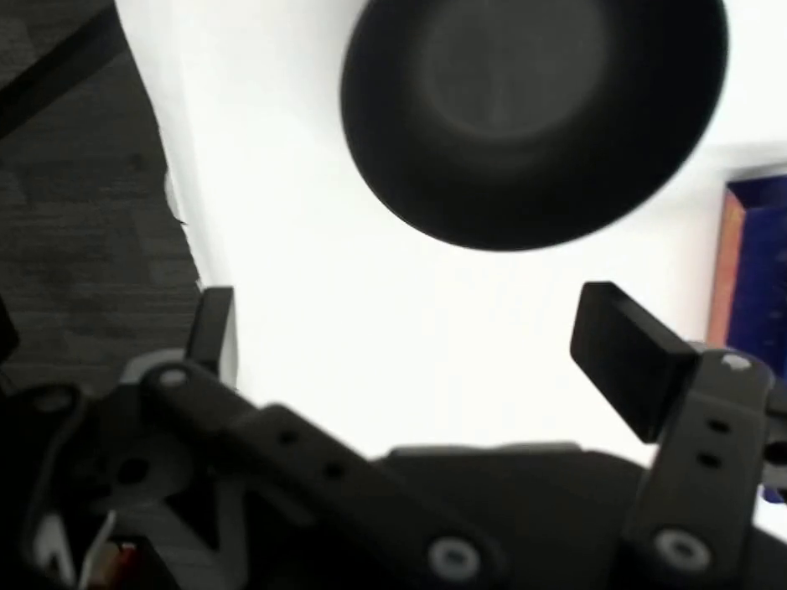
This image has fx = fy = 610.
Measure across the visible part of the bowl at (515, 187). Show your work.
Actual size ≈ 16.7 cm
Edge pixels: (342, 119), (710, 119)
Apparent size = 710 - 342 = 368 px
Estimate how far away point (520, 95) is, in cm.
33.9
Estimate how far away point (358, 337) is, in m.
0.457
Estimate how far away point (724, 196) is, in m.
0.347
